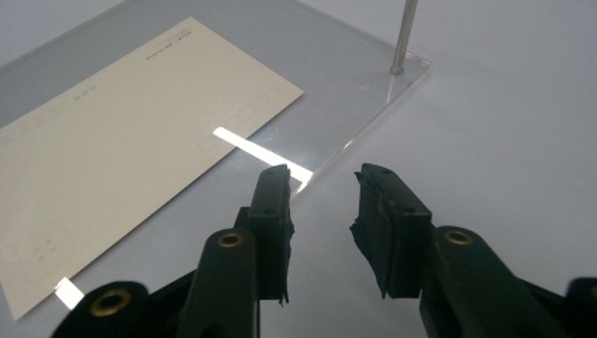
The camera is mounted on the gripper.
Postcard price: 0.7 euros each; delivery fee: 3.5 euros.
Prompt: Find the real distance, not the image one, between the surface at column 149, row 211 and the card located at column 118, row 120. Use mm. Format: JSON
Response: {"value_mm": 76}

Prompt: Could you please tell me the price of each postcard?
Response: Each postcard costs 0.7 euros.

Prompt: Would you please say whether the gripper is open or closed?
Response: The gripper is open.

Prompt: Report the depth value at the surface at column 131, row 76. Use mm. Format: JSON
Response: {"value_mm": 220}

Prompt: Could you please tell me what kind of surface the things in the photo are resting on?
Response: A plain, pale grey-white surface

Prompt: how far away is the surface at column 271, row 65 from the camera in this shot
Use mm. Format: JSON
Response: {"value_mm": 213}

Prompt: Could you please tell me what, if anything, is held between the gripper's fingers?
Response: The gripper isn't holding anything between its fingers.

